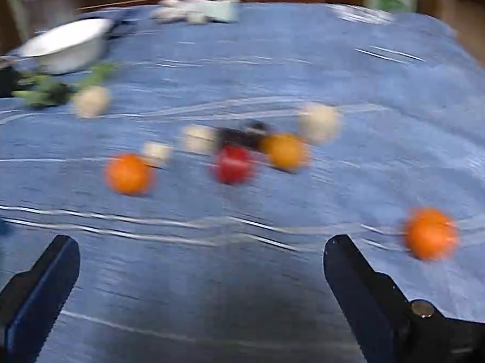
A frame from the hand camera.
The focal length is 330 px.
* **required jaw opening for the red tomato-like fruit at column 232, row 167 (millimeters):** 30
* **depth to the red tomato-like fruit at column 232, row 167 (millimeters):** 252
